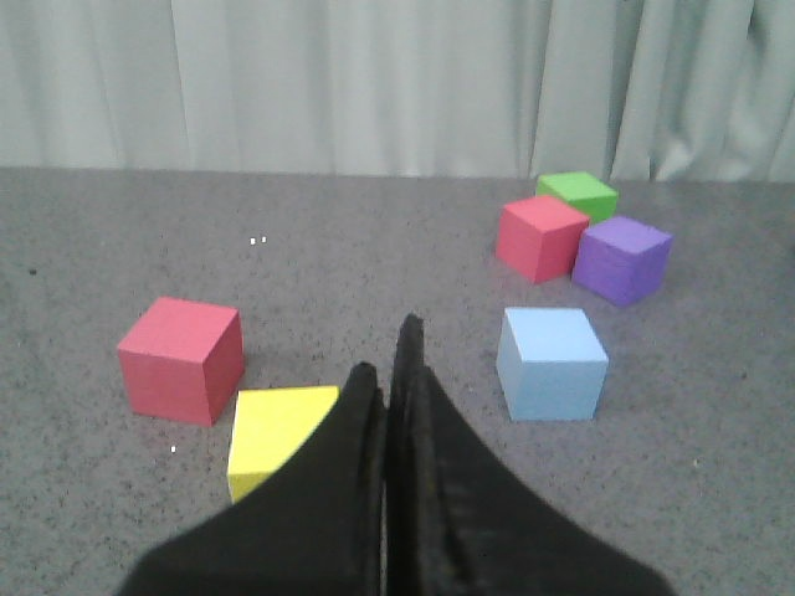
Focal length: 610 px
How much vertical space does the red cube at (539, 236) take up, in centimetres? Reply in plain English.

It's 6.0 centimeters tall.

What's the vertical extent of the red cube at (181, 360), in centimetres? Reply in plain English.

It stands 6.2 centimeters high.

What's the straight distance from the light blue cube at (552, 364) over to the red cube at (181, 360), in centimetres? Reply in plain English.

My estimate is 24.4 centimeters.

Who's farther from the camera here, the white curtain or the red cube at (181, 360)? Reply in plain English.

the white curtain

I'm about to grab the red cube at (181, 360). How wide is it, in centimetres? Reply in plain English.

9.1 centimeters, roughly.

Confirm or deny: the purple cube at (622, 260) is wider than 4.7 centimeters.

yes

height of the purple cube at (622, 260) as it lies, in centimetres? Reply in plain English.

I'd say 6.0 centimeters.

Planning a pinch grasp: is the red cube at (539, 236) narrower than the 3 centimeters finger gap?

no

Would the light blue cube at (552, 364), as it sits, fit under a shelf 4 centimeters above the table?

no

